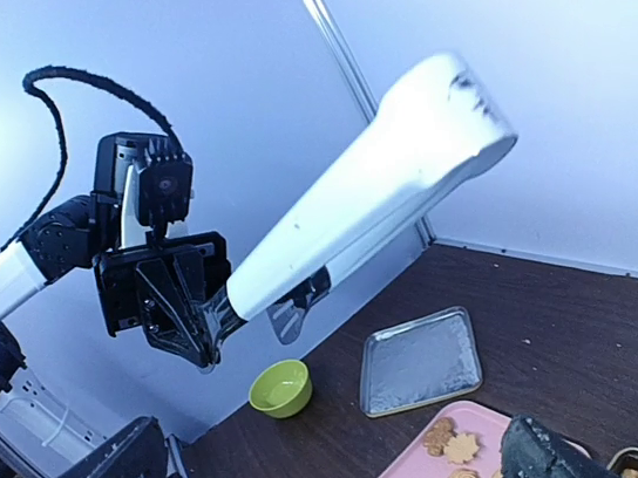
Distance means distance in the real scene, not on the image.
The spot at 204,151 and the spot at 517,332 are 60.2 centimeters apart.
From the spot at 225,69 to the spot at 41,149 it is 36.0 centimeters.
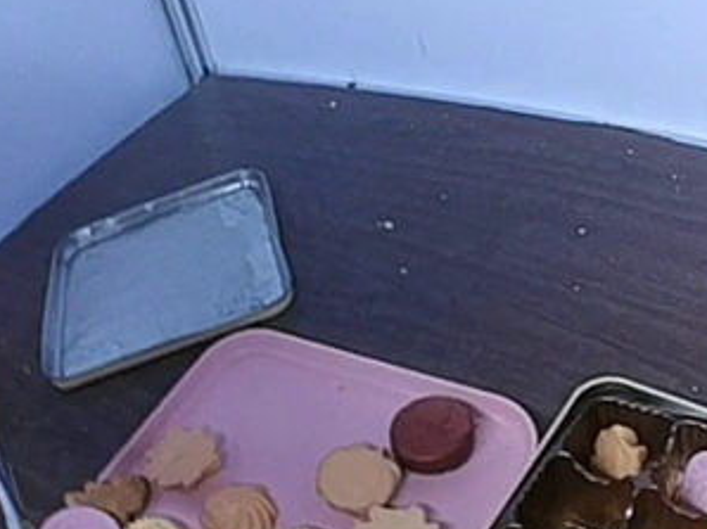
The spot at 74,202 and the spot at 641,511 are 59.1 centimeters apart.
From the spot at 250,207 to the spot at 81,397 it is 20.5 centimeters.
